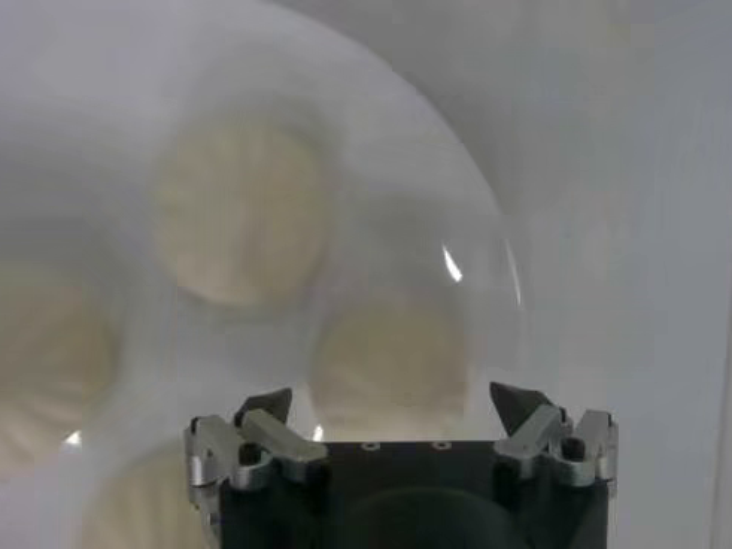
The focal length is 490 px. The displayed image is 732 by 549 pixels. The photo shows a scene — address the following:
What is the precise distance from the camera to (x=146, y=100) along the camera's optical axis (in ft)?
0.677

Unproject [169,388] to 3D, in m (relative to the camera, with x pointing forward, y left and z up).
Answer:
(0.219, 0.088, -0.051)

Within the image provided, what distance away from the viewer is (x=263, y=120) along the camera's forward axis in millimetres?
224

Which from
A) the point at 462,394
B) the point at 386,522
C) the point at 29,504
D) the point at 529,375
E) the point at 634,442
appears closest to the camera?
the point at 386,522

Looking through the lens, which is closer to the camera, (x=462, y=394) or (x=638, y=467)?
(x=462, y=394)

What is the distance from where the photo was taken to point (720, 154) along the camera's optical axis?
33.6 cm

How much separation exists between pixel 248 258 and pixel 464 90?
15.0 centimetres

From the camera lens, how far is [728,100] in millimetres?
338

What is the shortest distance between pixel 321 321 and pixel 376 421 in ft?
0.193

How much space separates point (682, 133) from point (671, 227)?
6.3 cm

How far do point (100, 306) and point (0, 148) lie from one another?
0.233 ft

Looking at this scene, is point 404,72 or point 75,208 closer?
point 75,208

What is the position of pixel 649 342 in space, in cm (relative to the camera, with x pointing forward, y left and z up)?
(32.0, -18.7, -4.5)

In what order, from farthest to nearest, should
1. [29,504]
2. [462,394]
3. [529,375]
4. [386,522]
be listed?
[529,375], [462,394], [29,504], [386,522]

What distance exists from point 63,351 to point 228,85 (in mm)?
133

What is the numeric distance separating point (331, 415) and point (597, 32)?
276 mm

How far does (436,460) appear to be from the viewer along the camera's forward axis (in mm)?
155

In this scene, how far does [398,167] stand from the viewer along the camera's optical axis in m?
0.241

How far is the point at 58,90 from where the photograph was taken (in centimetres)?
19.4

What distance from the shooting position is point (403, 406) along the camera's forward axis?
0.251 metres

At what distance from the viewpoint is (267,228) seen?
9.07 inches

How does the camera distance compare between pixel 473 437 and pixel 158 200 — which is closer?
pixel 158 200

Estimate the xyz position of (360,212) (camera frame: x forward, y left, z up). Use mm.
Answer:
(243, 3, 30)
